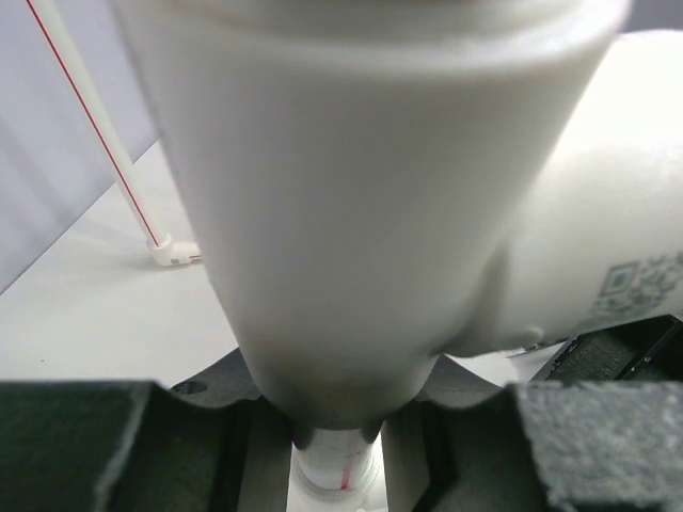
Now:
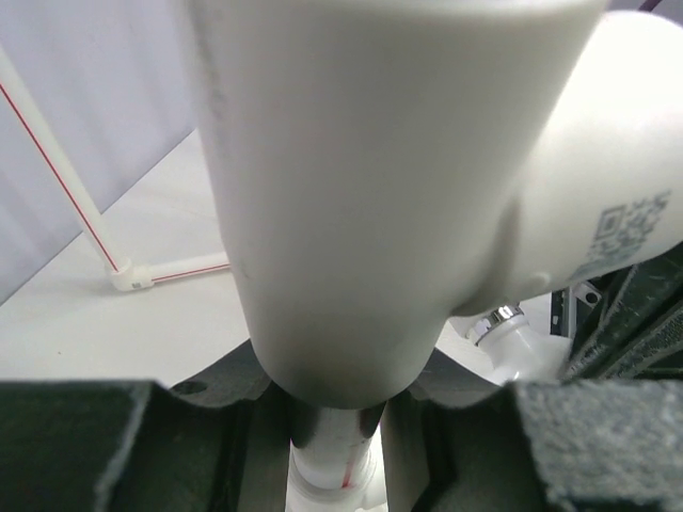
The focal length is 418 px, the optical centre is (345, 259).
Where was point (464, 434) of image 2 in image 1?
on the gripper
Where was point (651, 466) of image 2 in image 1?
on the gripper
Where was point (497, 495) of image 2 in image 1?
on the gripper
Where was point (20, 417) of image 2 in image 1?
on the gripper
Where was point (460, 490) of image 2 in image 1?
on the gripper
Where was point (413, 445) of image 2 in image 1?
on the gripper
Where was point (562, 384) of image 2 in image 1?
on the gripper
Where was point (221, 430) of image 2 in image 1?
on the gripper
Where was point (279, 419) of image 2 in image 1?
on the gripper
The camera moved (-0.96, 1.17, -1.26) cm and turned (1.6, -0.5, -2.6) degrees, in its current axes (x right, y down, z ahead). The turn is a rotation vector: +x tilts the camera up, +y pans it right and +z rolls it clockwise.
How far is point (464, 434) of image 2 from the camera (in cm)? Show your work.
Match in image 1: it moves with the camera, so can't triangulate
Estimated depth ~ 4.5 cm
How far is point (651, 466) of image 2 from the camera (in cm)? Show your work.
Match in image 1: it moves with the camera, so can't triangulate
Estimated depth ~ 3.0 cm
